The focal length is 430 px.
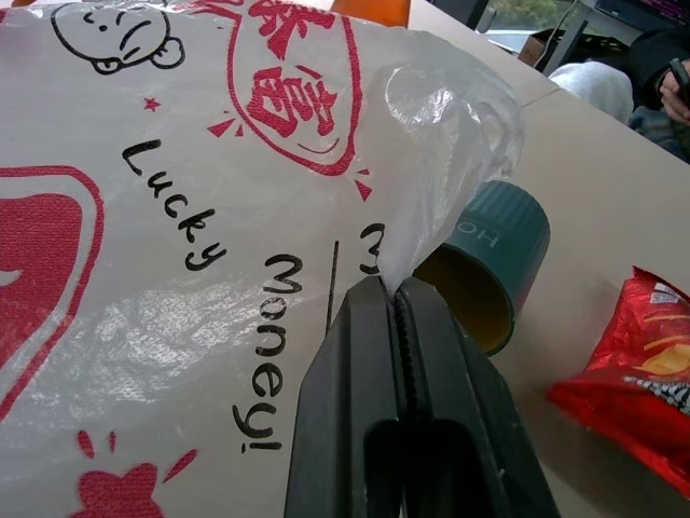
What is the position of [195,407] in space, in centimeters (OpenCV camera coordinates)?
(-3.6, 3.5, 10.2)

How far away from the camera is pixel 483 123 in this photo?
0.11 m

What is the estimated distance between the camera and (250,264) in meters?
0.12

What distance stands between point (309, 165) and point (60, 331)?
0.08 meters

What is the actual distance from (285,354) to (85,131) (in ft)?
0.34

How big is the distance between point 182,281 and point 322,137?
0.202 feet

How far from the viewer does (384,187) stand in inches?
4.68

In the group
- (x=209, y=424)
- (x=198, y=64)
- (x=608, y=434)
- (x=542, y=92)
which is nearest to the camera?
(x=209, y=424)

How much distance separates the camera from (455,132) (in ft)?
0.36

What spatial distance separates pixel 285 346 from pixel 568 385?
0.17 metres

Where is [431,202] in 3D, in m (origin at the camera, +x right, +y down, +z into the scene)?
(0.020, -0.014, 0.100)

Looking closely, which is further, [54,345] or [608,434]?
[608,434]

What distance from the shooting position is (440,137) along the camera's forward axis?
11.1 centimetres

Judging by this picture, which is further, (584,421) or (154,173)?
(584,421)

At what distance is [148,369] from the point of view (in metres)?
0.11

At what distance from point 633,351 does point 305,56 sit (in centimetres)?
23.4

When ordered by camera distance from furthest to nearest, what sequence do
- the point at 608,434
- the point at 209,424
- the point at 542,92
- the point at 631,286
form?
the point at 542,92 → the point at 631,286 → the point at 608,434 → the point at 209,424

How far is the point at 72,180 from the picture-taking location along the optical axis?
0.434 ft

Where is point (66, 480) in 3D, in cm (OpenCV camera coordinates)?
(-6.3, 5.0, 9.6)

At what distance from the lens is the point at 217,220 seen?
129mm

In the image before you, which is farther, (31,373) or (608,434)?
(608,434)

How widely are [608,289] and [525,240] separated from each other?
12.6cm

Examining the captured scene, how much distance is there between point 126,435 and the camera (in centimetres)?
10.0
